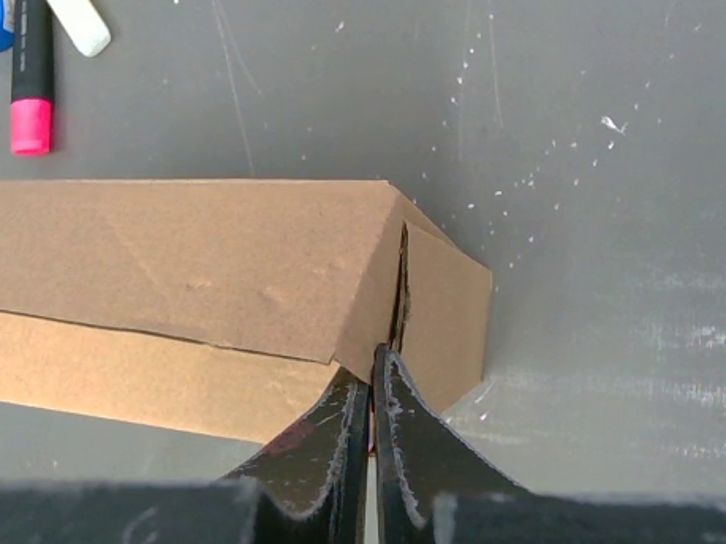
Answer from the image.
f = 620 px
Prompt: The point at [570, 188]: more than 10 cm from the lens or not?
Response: Yes.

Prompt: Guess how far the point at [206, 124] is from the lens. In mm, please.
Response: Roughly 382 mm.

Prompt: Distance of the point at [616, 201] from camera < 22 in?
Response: Yes.

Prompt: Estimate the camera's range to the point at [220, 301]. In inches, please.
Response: Looks like 5.9 in.

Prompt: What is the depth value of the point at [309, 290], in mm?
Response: 142 mm from the camera.

